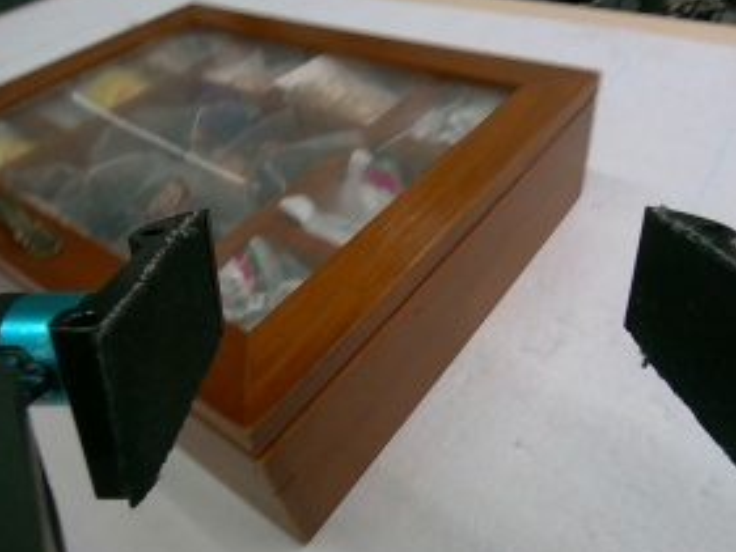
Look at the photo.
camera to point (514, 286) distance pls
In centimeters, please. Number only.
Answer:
23
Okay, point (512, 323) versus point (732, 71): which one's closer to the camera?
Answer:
point (512, 323)
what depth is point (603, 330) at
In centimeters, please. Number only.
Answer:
21
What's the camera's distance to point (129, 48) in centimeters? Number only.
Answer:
32
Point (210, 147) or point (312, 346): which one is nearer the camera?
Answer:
point (312, 346)
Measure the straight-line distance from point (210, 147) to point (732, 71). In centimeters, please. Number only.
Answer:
30
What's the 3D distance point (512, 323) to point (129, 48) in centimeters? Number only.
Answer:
26
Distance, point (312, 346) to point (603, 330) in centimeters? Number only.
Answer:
12
